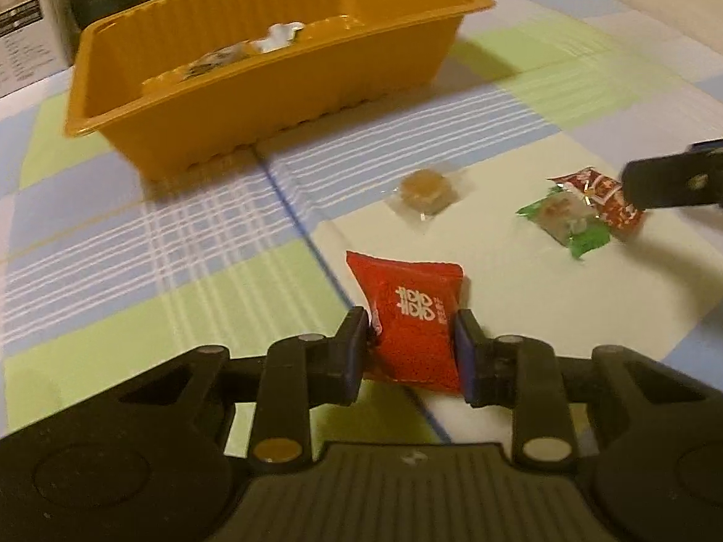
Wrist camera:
- Versus the brown candy, is the red snack packet closer or farther in camera depth?
- Closer
- What is the camera-frame offset (left/right, up/down, forward/back) of the red snack packet seen at (407, 285) relative to the orange tray seen at (277, 94)?
- Right: 7.6 centimeters / down: 9.2 centimeters / back: 9.9 centimeters
- State whether the brown candy lies to the right or left of the orange tray seen at (277, 94) as seen in the image.
- Right
- is the brown candy more than 1 centimeter across
Return a boolean.
- True
- If the brown candy were slid to the orange tray seen at (277, 94), which way would it move in the image, down or up?
- Up
